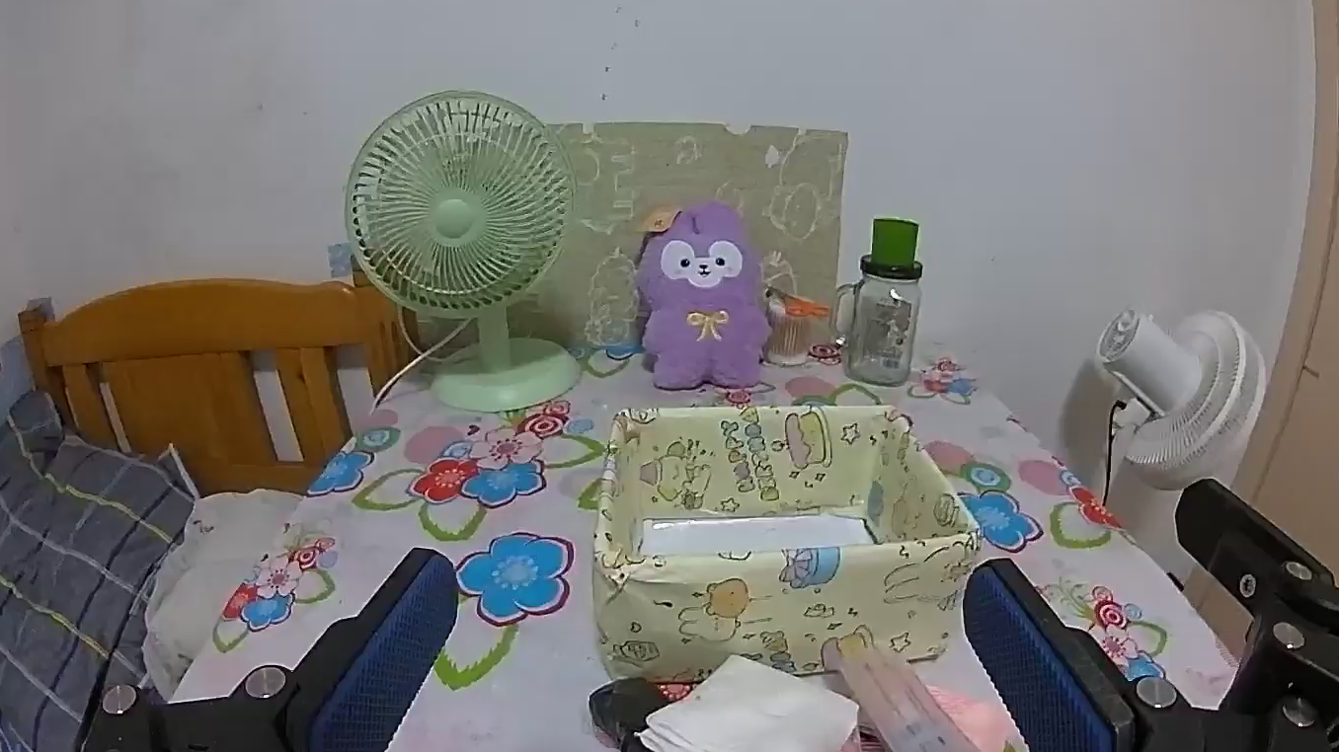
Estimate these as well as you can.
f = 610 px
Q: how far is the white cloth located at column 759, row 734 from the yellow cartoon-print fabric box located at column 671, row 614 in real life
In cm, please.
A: It comes to 7.8cm.
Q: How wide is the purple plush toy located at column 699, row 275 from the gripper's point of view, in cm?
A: Probably around 12.8cm.
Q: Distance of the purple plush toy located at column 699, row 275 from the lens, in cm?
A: 66.0cm from the camera.
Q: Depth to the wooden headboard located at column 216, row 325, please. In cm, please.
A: I'd say 67.1cm.
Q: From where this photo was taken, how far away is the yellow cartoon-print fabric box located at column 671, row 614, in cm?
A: Roughly 27.3cm.
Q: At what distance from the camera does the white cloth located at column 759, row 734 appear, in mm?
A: Maybe 213mm.
